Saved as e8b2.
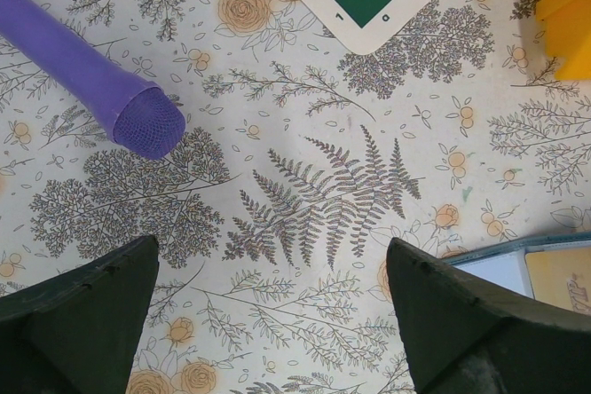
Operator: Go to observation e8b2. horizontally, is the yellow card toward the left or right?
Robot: Right.
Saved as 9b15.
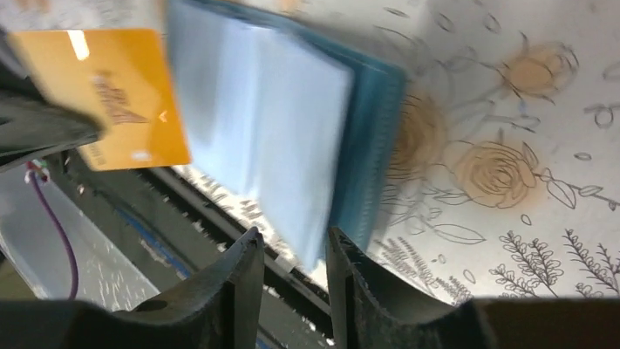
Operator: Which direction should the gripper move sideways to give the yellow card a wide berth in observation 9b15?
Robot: Right.
